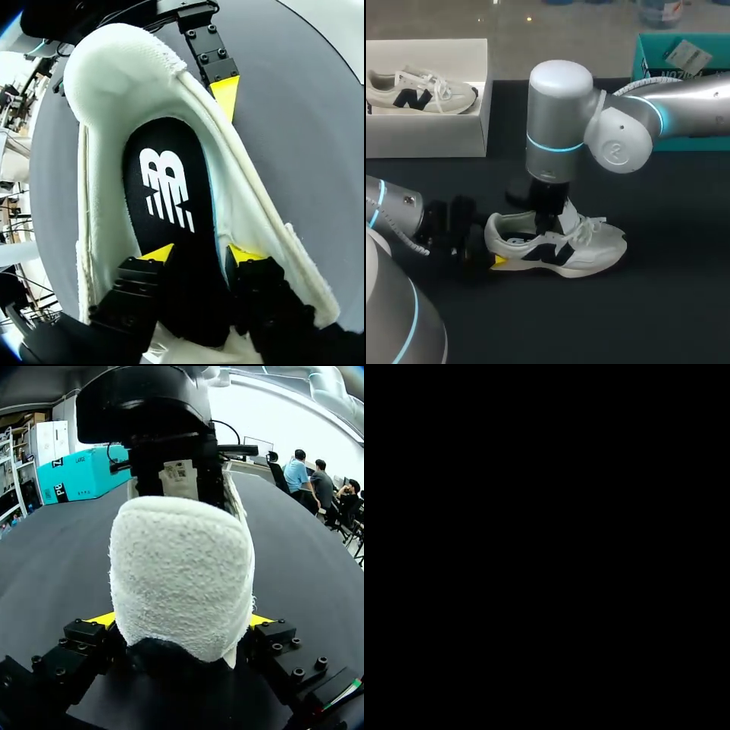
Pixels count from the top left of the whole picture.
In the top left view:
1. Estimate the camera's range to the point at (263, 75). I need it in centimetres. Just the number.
12.5
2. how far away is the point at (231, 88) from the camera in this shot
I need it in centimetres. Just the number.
8.4
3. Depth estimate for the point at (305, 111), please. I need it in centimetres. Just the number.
11.1
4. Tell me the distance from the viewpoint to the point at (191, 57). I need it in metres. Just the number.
0.151
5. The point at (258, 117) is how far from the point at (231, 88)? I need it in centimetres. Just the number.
5.6
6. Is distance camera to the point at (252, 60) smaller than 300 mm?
yes
